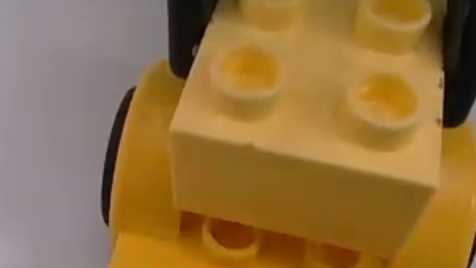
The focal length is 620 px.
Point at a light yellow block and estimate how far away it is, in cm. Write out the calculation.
Location: (314, 93)
Edge pixels: (186, 81), (442, 129)
Apparent size = sqrt((442 - 186)^2 + (129 - 81)^2) = 260 px
True size ≈ 3.3 cm
Depth = focal length * true size / apparent size = 620 * 3.3 / 260 = 7.9 cm
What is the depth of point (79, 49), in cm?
14.5
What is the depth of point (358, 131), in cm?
7.6
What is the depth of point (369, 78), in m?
0.079
